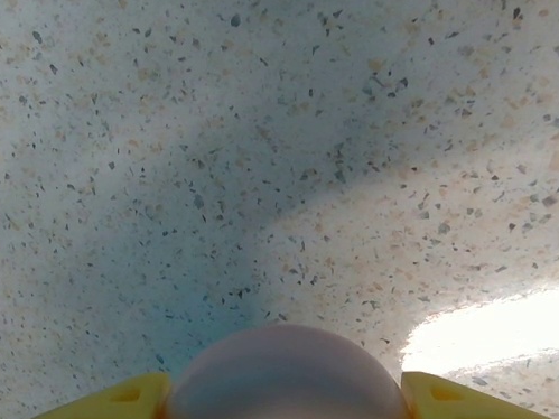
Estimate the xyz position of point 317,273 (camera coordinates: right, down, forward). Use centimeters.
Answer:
(1.4, 2.3, 15.6)

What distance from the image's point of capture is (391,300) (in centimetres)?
14.9

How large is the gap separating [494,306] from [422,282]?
0.023 meters

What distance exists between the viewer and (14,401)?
0.857 ft

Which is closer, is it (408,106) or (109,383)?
(408,106)

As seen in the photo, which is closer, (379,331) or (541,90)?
(541,90)

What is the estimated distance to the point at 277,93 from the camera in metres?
0.139

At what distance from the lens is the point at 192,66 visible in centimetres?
14.6

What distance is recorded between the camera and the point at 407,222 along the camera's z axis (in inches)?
5.45

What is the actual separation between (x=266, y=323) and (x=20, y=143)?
0.127 meters

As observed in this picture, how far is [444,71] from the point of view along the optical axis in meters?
0.121

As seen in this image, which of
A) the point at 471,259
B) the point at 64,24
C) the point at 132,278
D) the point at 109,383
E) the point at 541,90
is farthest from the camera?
the point at 109,383

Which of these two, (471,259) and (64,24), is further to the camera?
(64,24)

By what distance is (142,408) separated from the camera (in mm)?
73

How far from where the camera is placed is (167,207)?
6.66 inches

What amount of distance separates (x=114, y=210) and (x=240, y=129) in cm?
6.8

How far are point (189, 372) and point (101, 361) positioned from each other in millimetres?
156

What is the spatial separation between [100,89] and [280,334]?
12.0 cm

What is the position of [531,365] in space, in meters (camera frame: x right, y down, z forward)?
(0.083, 0.051, 0.139)

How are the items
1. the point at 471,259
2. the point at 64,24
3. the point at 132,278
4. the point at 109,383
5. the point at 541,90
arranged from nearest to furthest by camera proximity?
the point at 541,90 < the point at 471,259 < the point at 64,24 < the point at 132,278 < the point at 109,383

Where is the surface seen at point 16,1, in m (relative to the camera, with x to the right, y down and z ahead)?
(-0.095, -0.075, 0.161)

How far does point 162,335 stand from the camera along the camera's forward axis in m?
0.195

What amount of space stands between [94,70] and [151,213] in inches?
2.19
